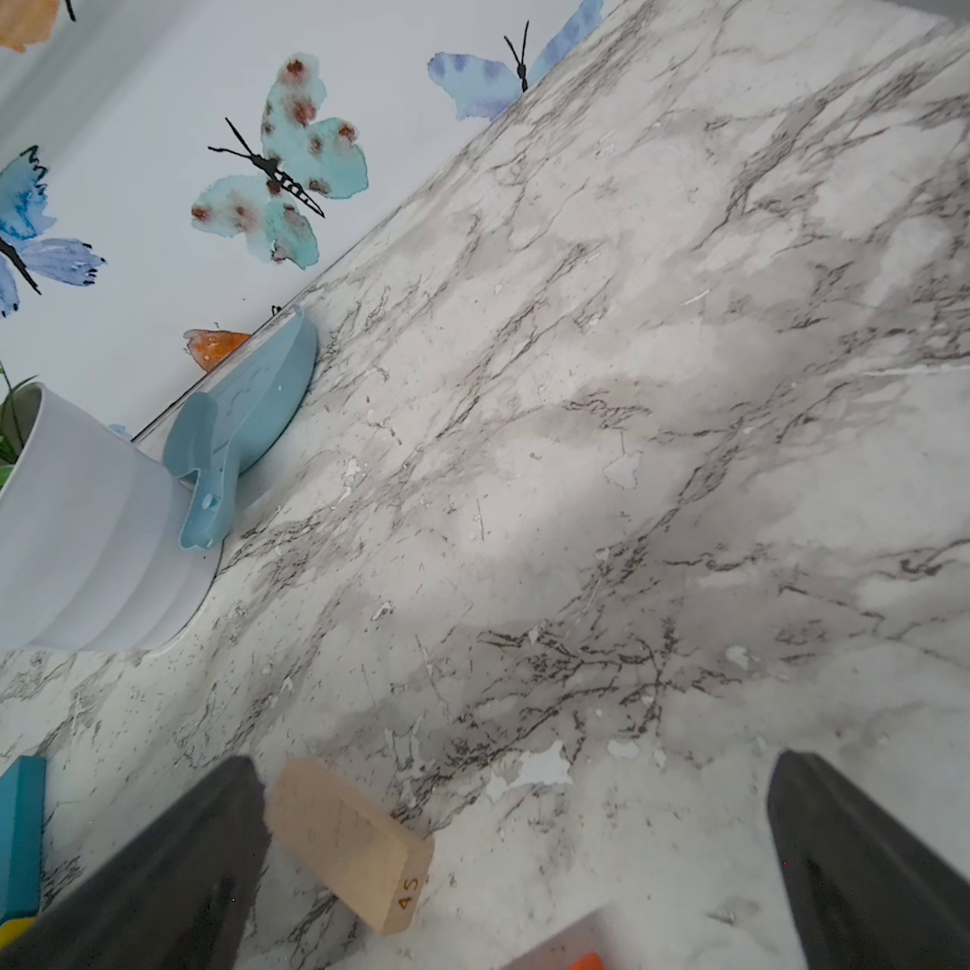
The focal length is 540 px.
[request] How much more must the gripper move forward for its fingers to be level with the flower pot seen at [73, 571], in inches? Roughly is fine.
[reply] 6in ahead.
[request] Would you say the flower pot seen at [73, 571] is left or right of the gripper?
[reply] Left, judging by the image.
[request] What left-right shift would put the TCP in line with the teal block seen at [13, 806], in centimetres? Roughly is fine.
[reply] Best guess: 29cm to the left.
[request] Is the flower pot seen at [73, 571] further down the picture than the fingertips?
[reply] No.
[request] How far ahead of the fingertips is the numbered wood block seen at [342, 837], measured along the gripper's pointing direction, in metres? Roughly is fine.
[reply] Approximately 0.06m.
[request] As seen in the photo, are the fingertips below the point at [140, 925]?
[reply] No.
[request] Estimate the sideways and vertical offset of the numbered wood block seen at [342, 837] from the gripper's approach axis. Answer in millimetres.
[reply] Go 61mm to the left and 110mm down.
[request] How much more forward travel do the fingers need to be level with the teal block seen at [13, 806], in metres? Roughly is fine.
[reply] That'd be 0.14m.
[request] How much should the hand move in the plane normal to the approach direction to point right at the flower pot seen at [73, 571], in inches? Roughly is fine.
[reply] The gripper should go 8in to the left and 3in down.
